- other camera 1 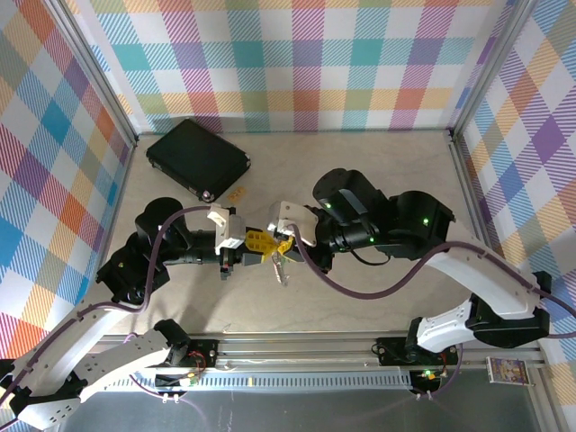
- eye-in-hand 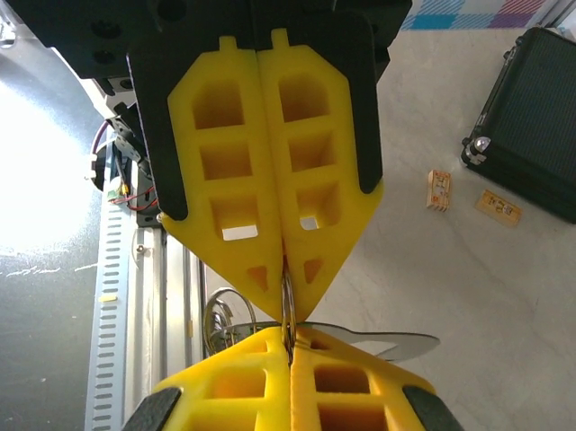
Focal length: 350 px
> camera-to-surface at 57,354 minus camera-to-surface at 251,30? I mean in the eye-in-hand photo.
339 mm
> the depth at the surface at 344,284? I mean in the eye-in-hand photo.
473 mm
